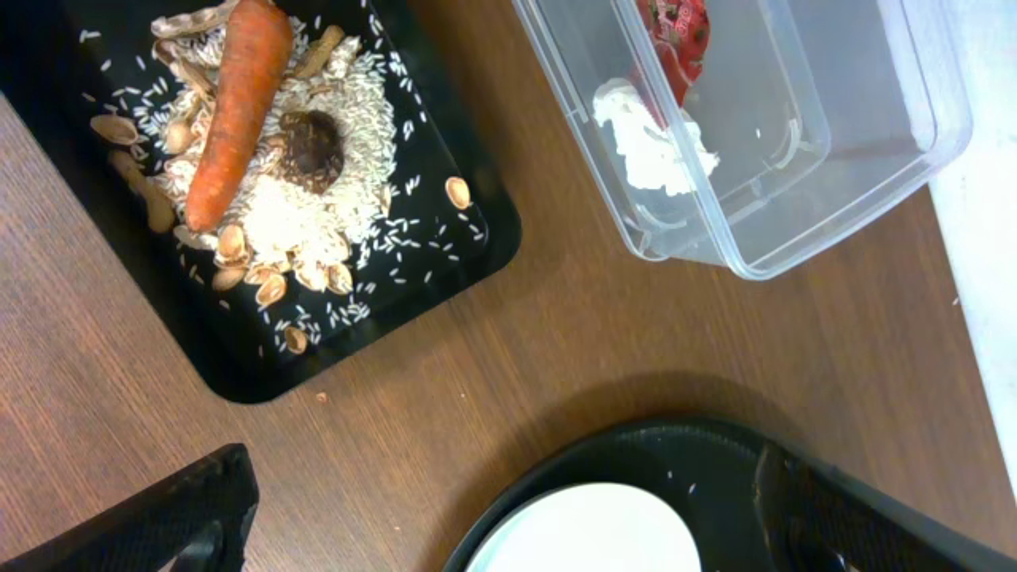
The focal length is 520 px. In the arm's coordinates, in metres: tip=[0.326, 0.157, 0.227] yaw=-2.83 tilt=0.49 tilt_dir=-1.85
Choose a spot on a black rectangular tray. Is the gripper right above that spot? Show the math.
Black rectangular tray: at (224, 332)
Spot straight below the gripper: (403, 323)
Gap right in the picture ~ -0.099 m
Gap up in the picture ~ -0.005 m
Picture right, in the arm's axes = (cos(yaw), sin(yaw)) = (cos(-2.83), sin(-2.83)) = (-0.952, -0.307)
Picture up, in the arm's axes = (-sin(yaw), cos(yaw)) = (0.307, -0.952)
Move = gap right * picture right + gap up * picture up = -0.099 * (-0.952, -0.307) + (-0.005) * (0.307, -0.952) = (0.093, 0.035) m
New position = tip + move = (0.326, 0.157) + (0.093, 0.035) = (0.419, 0.192) m
Length of the move = sqrt(0.093**2 + 0.035**2) = 0.099 m
Lined up (within 0.02 m)? 0.099 >= 0.02, so no
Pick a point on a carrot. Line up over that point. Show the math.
Carrot: at (259, 34)
Spot straight below the gripper: (403, 323)
Gap right in the picture ~ -0.073 m
Gap up in the picture ~ 0.151 m
Picture right, in the arm's axes = (cos(yaw), sin(yaw)) = (cos(-2.83), sin(-2.83)) = (-0.952, -0.307)
Picture up, in the arm's axes = (-sin(yaw), cos(yaw)) = (0.307, -0.952)
Move = gap right * picture right + gap up * picture up = -0.073 * (-0.952, -0.307) + 0.151 * (0.307, -0.952) = (0.116, -0.121) m
New position = tip + move = (0.326, 0.157) + (0.116, -0.121) = (0.442, 0.036) m
Length of the move = sqrt(0.116**2 + (-0.121)**2) = 0.168 m
Lined up before the move (within 0.02 m)? 0.168 >= 0.02, so no
